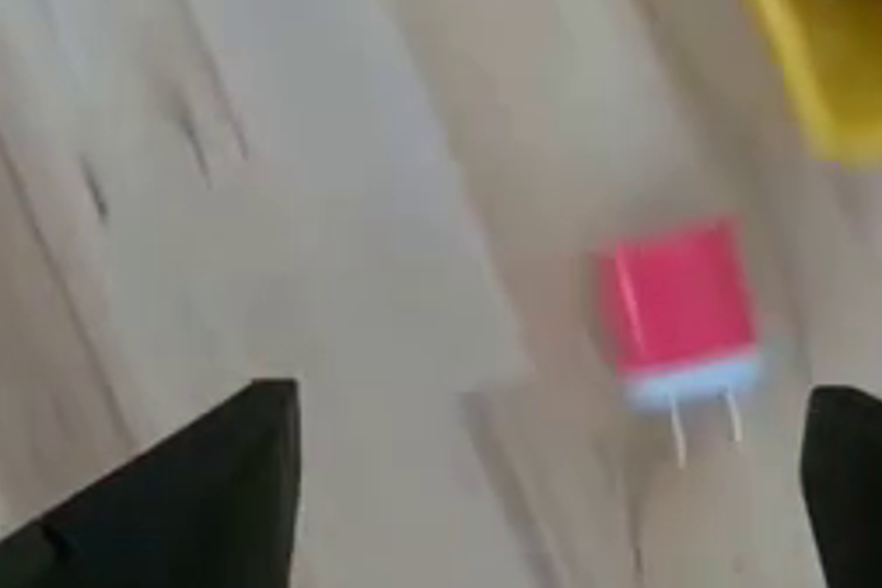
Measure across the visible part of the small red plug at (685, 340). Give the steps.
Physical size: about 3.1 cm
Edge pixels: (613, 359), (752, 324)
Size in the image = sqrt((752 - 613)^2 + (359 - 324)^2) = 143 px
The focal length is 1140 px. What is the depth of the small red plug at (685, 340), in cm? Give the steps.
Depth = focal length * physical size / size in the image = 1140 * 3.1 / 143 = 24.7 cm
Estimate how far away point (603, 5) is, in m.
0.27
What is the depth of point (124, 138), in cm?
27.7
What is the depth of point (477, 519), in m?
0.28
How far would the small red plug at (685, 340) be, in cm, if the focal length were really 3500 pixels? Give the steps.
Depth = focal length * physical size / size in the image = 3500 * 3.1 / 143 = 75.9 cm
